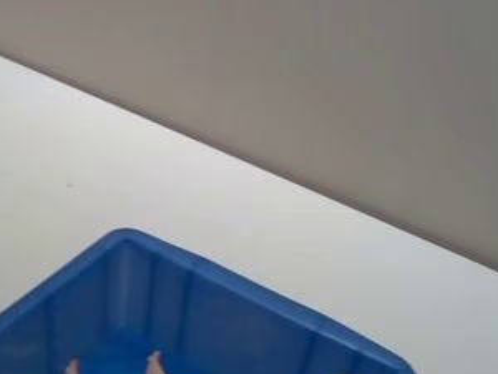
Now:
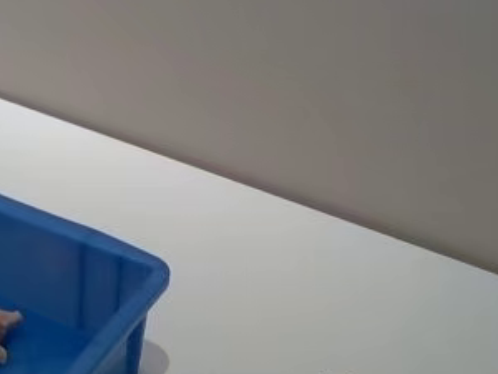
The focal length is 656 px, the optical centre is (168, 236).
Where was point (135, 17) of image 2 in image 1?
[337, 59]
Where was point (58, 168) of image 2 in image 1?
[240, 215]
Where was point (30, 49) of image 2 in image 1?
[211, 82]
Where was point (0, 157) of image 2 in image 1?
[179, 198]
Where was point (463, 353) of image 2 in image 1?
out of view
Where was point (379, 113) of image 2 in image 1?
out of view
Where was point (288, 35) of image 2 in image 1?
out of view
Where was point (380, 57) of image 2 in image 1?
out of view
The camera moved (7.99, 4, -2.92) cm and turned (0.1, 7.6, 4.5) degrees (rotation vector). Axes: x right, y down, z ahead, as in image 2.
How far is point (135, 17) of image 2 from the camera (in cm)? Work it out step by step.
Match in image 1: (337, 59)
Lens distortion: small
Corrected for the turn = (337, 59) rotated by (-0.1, -7.6, -4.5) degrees = (233, 55)
Disparity in x = 233 − 135 = 98 px
Pixels from centre = 233 − 168 = 65 px
Depth = (focal length × move right − pixels from centre × move ahead) ÷ disparity = (656 × 7.99 − 65 × (-2.92)) ÷ 98 = (5241.44 − (-189.8)) ÷ 98 = 5431.24 ÷ 98 = 55.4 cm
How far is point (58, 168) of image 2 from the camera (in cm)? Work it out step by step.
Match in image 1: (240, 215)
Lens distortion: small
Corrected for the turn = (240, 215) rotated by (-0.1, -7.6, -4.5) degrees = (151, 214)
Disparity in x = 151 − 58 = 93 px
Pixels from centre = 151 − 168 = -17 px
Depth = (focal length × move right − pixels from centre × move ahead) ÷ disparity = (656 × 7.99 − (-17) × (-2.92)) ÷ 93 = (5241.44 − 49.64) ÷ 93 = 5191.8 ÷ 93 = 55.8 cm
